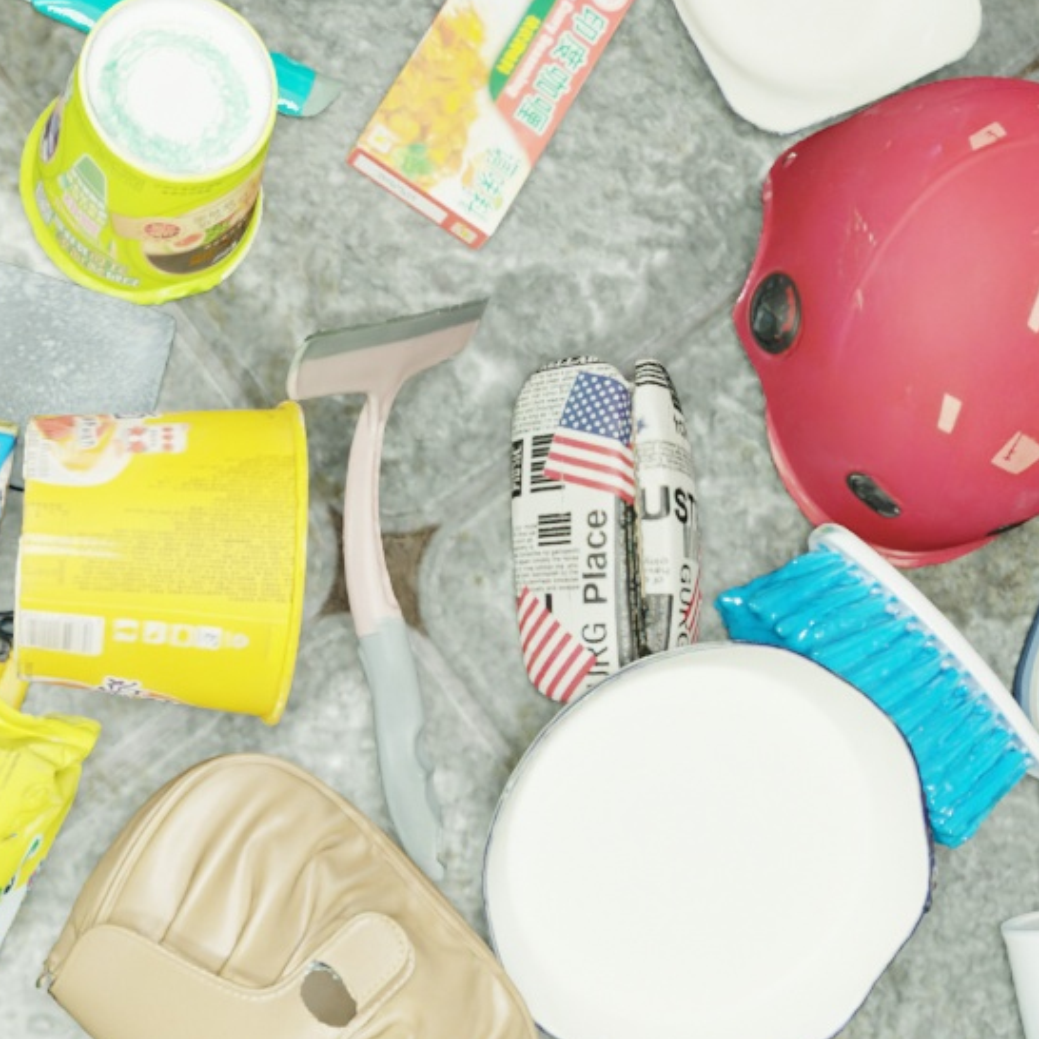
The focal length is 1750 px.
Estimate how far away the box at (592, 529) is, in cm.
82.3
